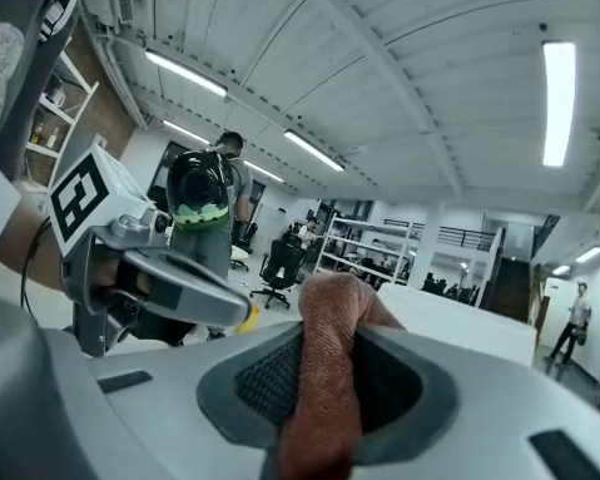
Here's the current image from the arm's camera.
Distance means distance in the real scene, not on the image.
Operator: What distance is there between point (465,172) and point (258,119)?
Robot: About 3.58 metres apart.
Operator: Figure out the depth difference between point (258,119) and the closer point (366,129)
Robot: It's 0.80 metres farther away.
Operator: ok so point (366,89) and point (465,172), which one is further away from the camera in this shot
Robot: Point (465,172) is the farther one.
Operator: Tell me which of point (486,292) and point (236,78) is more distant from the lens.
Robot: The more distant is point (486,292).
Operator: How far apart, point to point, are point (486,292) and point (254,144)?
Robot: Just about 6.41 metres.
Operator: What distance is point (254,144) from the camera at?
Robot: Roughly 4.26 metres from the viewpoint.
